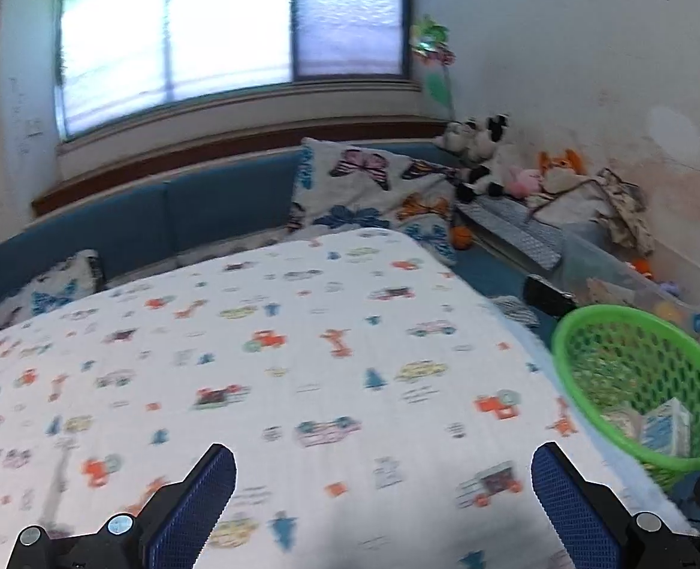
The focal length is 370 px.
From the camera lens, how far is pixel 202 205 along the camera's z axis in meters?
1.230

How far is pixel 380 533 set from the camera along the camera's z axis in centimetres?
20.5

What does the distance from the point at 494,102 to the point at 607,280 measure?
3.285 feet

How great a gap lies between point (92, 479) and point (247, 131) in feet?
5.536

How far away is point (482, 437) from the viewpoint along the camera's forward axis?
0.882 feet

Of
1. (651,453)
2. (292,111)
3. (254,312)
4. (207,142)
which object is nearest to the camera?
(651,453)

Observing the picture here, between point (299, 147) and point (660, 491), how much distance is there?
1469 millimetres

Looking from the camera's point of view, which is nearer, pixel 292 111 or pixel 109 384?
pixel 109 384

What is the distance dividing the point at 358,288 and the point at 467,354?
182 mm

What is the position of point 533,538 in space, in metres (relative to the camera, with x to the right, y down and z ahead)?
(0.124, 0.169, 0.185)

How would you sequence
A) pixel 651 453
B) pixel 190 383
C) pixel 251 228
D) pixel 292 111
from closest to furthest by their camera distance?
pixel 651 453, pixel 190 383, pixel 251 228, pixel 292 111

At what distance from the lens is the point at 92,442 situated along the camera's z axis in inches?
10.78

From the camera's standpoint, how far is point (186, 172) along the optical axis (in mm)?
1269

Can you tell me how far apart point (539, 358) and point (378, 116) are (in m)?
1.890

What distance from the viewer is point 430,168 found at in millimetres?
1335

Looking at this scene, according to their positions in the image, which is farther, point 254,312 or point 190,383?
point 254,312

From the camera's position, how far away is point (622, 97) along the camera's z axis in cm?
80.0

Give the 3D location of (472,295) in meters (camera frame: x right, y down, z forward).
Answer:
(0.158, 0.012, 0.461)

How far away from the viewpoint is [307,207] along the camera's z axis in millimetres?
1250

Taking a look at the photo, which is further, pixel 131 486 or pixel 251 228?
pixel 251 228

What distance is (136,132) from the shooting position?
5.259ft

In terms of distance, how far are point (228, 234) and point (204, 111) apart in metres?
0.913

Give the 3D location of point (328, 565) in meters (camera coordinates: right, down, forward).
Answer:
(-0.018, 0.176, 0.185)
